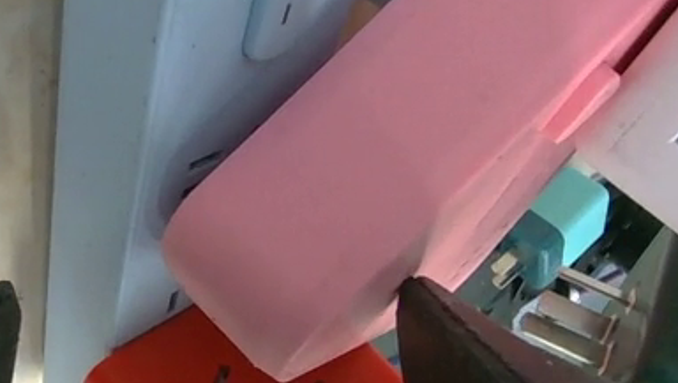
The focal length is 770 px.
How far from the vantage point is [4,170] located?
0.146m

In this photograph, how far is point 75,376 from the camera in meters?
0.173

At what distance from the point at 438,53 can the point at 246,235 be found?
42 mm

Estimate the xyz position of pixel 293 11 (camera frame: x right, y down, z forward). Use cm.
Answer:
(-0.7, -2.8, 11.9)

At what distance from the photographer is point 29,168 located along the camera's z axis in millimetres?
150

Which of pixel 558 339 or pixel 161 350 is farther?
pixel 558 339

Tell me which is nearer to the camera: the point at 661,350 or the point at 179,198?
the point at 179,198

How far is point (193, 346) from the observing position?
16.1 centimetres

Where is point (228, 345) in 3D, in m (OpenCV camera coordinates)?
(-0.024, 0.033, 0.163)

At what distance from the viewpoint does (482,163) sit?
12.5 cm

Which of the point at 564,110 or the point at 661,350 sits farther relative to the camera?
the point at 661,350

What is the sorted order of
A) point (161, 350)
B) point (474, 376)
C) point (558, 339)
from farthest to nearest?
point (558, 339) > point (161, 350) > point (474, 376)

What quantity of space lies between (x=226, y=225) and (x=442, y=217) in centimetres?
3.5

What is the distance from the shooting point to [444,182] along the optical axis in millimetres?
125

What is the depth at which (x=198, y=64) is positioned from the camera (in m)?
0.113

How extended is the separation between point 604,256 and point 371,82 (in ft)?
1.287

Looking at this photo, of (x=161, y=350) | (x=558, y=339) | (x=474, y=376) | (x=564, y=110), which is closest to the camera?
(x=474, y=376)

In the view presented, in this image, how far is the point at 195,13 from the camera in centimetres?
10.5

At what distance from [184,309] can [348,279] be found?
5.8 cm

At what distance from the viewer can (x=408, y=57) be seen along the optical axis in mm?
126

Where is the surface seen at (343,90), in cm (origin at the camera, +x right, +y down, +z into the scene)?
(0.0, -1.6, 12.7)

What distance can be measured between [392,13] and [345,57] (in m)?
0.010

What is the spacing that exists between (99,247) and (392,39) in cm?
6.7
